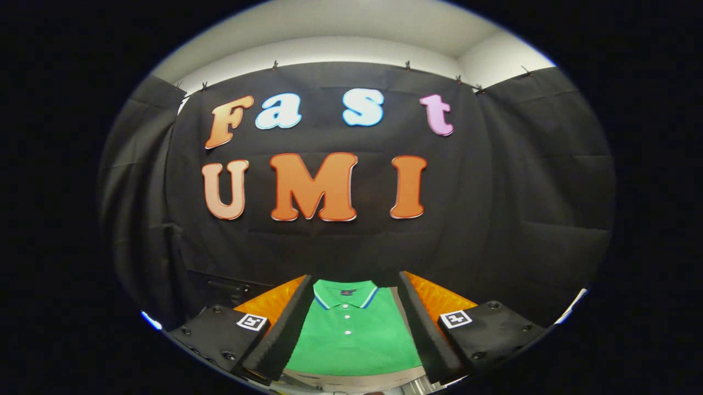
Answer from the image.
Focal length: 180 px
Prompt: Could you tell me how far apart the spot at pixel <461, 86> and the green polo shirt at pixel <351, 337> really are in centimeters? Answer in JSON.
Response: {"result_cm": 174.4}

Prompt: How far off is the spot at pixel <475, 202> from whoever took this picture in centimeters? Answer in JSON.
Response: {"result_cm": 100.3}

Prompt: How much more depth does the spot at pixel <302, 237> have than the green polo shirt at pixel <351, 337> in centimeters? Answer in JSON.
Response: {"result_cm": 59.3}

Prompt: What distance is the spot at pixel <296, 114> from the camera at in centimeters? Answer in JSON.
Response: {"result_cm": 84.9}

Prompt: What depth would a depth sensor at the camera report for the spot at pixel <376, 222> in centimeters? Answer in JSON.
Response: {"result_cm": 93.0}

Prompt: How far is the spot at pixel <296, 114> from the spot at pixel <385, 72> in centimeters? Answer in JSON.
Response: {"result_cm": 68.0}

